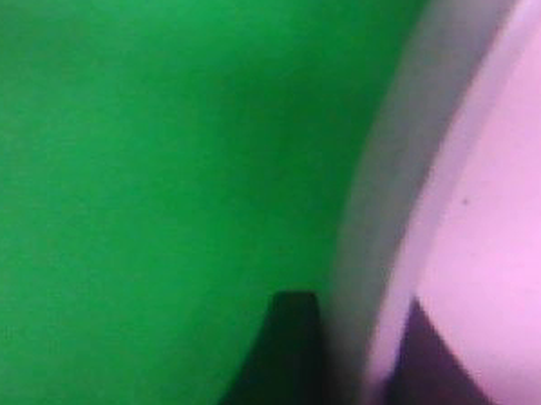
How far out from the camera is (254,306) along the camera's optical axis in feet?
0.72

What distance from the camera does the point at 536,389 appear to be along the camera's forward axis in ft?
0.44

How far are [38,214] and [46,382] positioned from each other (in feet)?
0.14

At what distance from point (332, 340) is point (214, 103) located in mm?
101

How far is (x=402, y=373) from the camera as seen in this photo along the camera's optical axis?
92mm

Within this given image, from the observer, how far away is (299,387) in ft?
0.30

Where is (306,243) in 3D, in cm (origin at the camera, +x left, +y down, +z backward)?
(-0.9, 1.0, -21.9)

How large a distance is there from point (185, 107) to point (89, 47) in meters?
0.02

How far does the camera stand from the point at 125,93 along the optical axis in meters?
0.18

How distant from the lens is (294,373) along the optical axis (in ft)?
0.30

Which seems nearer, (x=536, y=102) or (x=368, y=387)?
(x=368, y=387)

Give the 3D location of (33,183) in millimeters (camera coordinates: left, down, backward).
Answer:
(47, -4, -185)

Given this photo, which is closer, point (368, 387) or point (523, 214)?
point (368, 387)

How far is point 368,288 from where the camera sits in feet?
0.30

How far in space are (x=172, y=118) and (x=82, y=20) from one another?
0.094 ft

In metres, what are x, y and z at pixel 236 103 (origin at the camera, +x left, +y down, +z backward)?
(0.007, -0.021, -0.195)

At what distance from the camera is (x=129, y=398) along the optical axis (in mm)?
217

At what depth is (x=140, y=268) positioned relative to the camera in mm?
203

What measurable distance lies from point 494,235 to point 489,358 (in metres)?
0.02
